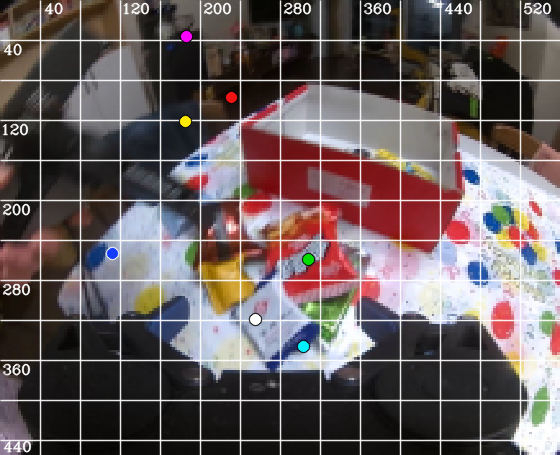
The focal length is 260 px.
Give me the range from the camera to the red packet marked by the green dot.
Approx. 0.262 m.
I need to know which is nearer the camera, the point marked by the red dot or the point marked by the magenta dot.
The point marked by the magenta dot.
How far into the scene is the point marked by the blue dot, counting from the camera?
Approx. 0.339 m.
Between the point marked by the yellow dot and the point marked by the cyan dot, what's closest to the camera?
The point marked by the cyan dot.
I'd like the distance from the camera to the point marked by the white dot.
Approx. 0.248 m.
